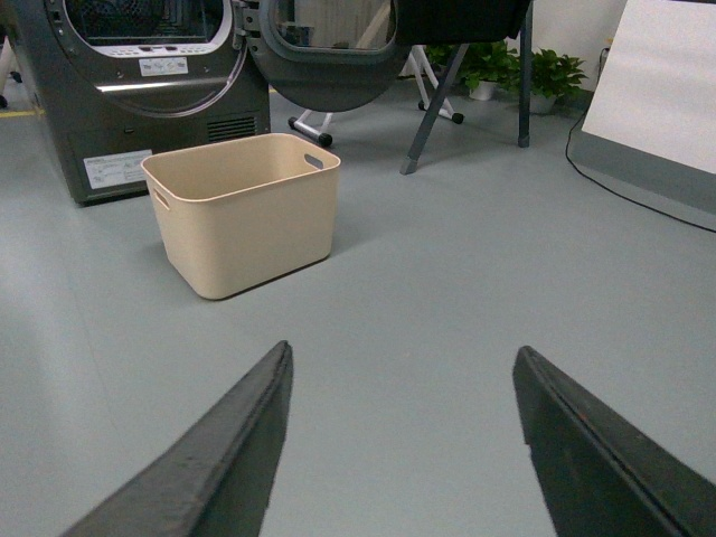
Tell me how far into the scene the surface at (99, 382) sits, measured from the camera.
76.8 centimeters
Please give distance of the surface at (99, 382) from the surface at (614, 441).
86.8 centimeters
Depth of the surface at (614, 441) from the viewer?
7.0 centimeters
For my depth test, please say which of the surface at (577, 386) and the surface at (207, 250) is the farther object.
the surface at (207, 250)
